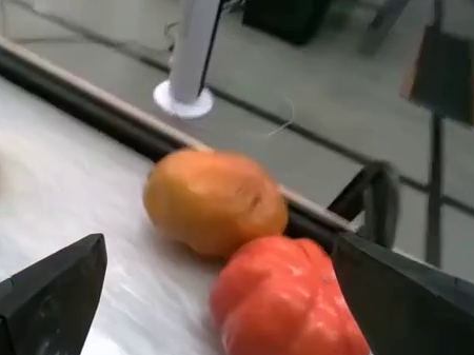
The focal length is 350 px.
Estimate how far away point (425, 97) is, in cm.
208.6
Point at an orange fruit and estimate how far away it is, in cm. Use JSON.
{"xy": [215, 203], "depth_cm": 19.7}
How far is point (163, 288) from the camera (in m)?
0.219
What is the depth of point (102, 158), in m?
0.278
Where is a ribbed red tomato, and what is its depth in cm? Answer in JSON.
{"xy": [290, 307], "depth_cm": 15.6}
